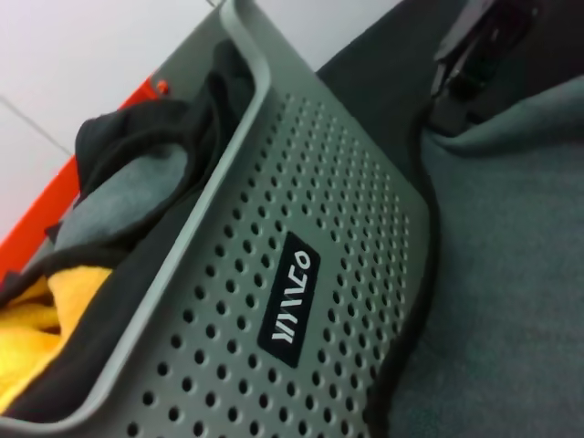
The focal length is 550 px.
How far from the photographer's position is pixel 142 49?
0.63 metres

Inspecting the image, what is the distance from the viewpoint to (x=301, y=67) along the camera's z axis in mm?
311

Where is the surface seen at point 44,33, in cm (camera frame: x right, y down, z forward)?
(-23.1, -18.0, 53.7)

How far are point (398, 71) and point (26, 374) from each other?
509 mm

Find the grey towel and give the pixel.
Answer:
(511, 275)

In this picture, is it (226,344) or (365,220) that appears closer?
(226,344)

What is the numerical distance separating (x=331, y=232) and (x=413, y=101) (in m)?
0.31

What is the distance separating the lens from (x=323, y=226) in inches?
10.26

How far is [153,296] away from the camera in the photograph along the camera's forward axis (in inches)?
7.00

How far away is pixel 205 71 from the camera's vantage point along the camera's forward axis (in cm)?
36.6

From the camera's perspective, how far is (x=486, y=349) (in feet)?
0.90

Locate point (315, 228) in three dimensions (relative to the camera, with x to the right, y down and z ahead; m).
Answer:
(0.013, 0.003, 0.254)

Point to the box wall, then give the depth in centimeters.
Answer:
(275, 275), 22.4 centimeters

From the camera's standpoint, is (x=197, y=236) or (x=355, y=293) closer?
(x=197, y=236)

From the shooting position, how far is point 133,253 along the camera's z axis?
21.1cm

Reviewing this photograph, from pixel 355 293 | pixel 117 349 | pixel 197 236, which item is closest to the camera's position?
pixel 117 349

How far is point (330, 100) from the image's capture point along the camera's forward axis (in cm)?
32.0

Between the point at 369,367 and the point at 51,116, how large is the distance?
1.290 feet
